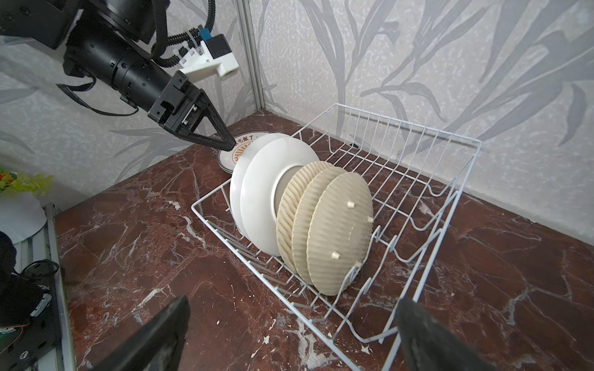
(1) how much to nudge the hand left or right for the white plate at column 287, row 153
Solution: Left 0.7 cm
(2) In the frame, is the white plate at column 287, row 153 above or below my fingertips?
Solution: Above
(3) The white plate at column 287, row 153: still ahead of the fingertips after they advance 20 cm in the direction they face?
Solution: Yes
